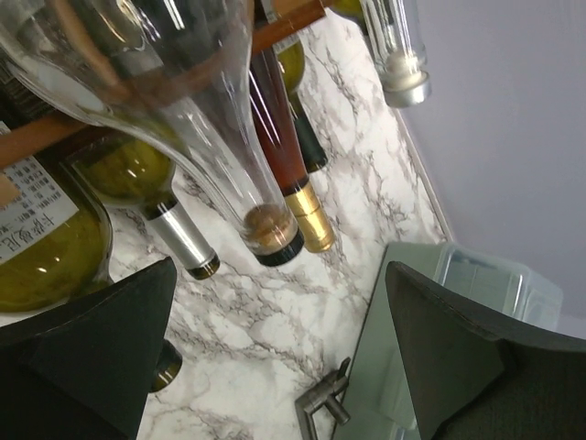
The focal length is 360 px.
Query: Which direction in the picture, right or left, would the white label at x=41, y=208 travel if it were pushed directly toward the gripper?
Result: Right.
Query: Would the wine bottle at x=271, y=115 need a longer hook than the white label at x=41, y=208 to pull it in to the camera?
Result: Yes.
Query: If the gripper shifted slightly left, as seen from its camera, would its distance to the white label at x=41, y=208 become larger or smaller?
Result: Smaller.
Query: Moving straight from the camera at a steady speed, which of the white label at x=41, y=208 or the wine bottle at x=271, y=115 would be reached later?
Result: The wine bottle.
